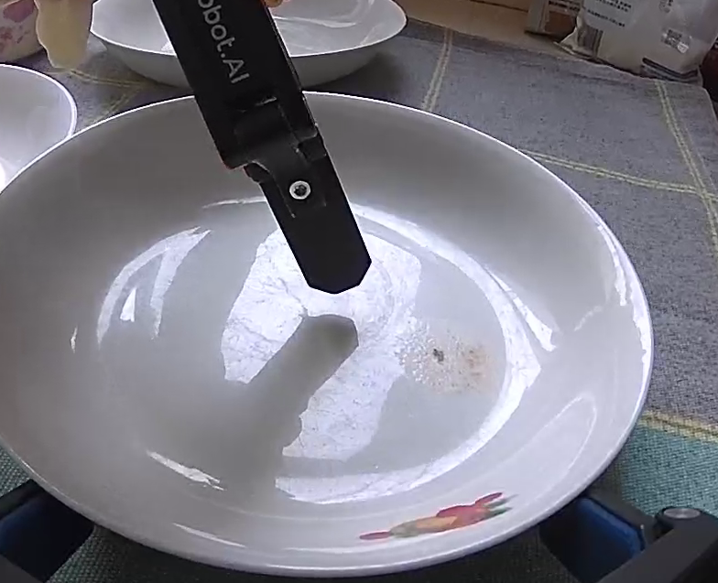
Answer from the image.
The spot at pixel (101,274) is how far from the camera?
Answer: Maybe 178 millimeters.
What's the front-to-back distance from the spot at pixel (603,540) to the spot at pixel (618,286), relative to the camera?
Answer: 59 millimeters more distance.
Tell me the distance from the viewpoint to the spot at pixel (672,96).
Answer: Somewhere near 395 millimeters.
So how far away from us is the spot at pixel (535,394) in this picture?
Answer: Roughly 159 millimeters from the viewpoint.
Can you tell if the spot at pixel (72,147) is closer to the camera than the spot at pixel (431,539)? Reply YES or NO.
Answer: NO.
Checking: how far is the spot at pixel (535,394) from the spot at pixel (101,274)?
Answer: It's about 118 millimeters.
